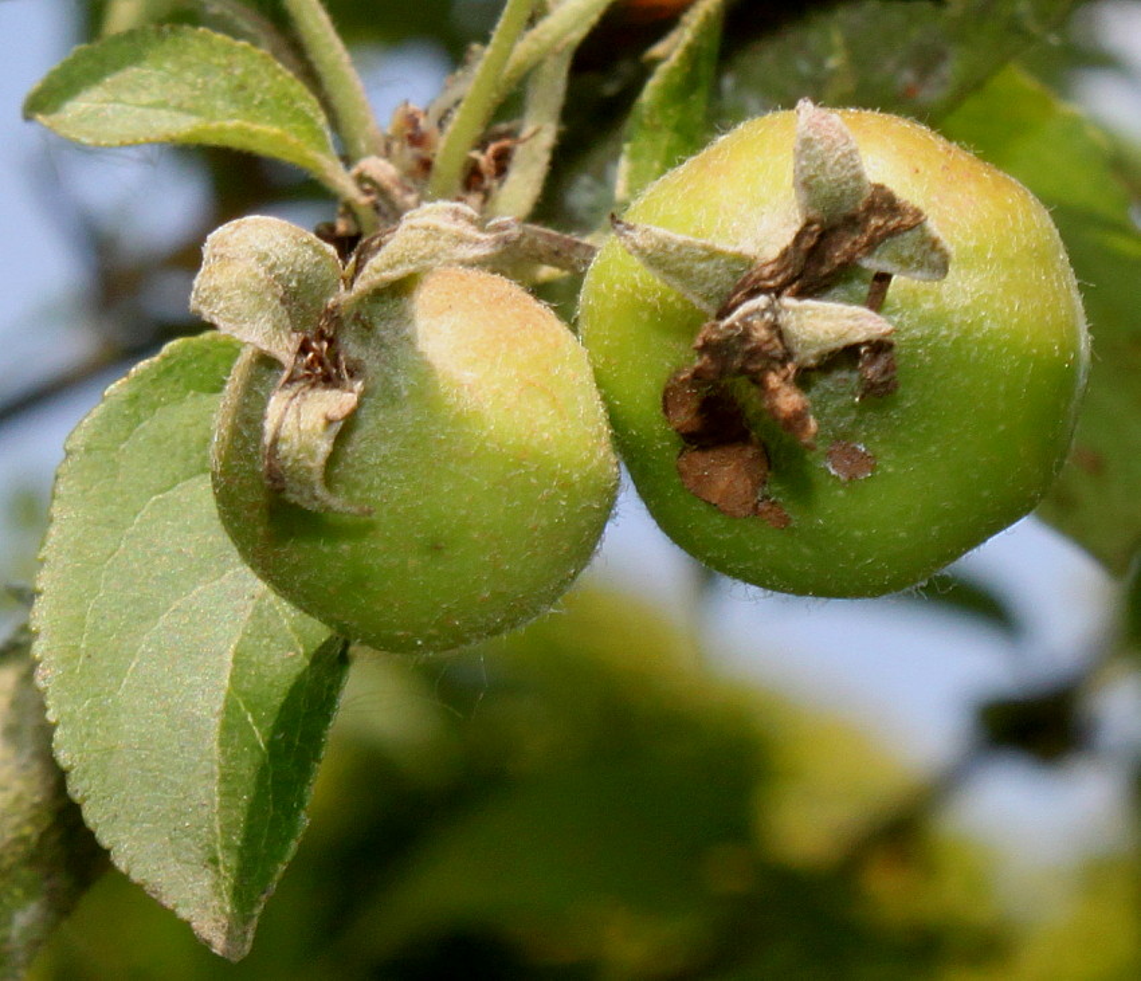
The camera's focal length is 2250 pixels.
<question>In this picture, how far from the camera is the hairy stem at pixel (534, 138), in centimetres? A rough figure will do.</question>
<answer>That's 15cm.</answer>
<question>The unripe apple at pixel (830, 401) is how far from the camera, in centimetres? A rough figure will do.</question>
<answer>I'd say 12cm.</answer>
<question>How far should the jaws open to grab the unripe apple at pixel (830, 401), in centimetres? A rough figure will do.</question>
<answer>It's about 3cm across.</answer>
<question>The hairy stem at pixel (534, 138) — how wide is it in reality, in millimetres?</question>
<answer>Around 2mm, I'd say.</answer>
